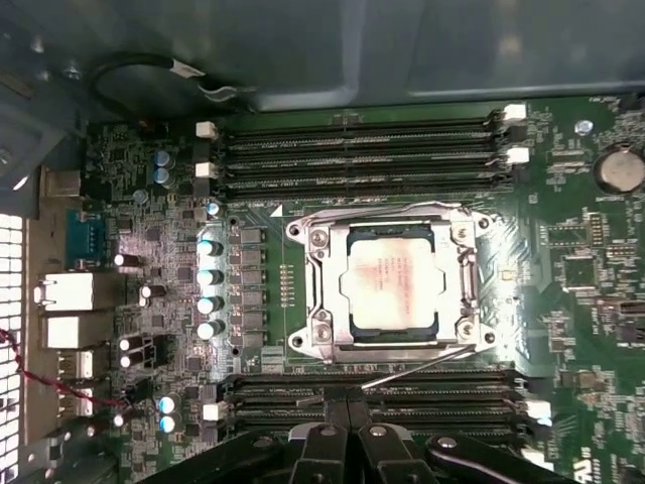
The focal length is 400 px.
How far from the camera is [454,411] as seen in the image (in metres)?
0.189

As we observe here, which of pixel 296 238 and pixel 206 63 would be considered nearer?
pixel 206 63

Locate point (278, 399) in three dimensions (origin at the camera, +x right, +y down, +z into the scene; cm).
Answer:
(-2.1, 7.6, 19.7)

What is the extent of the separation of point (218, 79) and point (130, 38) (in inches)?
1.61

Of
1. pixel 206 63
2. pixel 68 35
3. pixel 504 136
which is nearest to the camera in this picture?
pixel 68 35

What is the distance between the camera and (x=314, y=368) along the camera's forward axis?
19.8 centimetres

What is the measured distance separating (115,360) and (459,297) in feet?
0.576

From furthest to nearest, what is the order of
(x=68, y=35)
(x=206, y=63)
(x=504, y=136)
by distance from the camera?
(x=504, y=136) > (x=206, y=63) > (x=68, y=35)

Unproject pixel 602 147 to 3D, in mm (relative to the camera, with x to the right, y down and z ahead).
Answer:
(140, -49, 197)

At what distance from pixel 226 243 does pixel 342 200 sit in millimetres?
63

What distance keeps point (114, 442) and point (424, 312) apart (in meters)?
0.170

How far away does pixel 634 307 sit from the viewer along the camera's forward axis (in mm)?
189

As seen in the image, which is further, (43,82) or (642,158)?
(642,158)

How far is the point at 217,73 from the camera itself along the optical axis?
0.174 m

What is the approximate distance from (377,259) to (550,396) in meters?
0.107

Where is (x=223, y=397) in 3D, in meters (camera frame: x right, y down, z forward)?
(-0.046, 0.072, 0.188)

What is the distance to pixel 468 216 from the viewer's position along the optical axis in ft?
0.642

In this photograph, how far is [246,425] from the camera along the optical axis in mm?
196

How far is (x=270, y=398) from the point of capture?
19.7cm

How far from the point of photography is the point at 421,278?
0.626 ft

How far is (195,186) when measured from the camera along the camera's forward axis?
195 mm

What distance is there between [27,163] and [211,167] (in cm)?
7.3

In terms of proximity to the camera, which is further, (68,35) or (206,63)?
(206,63)
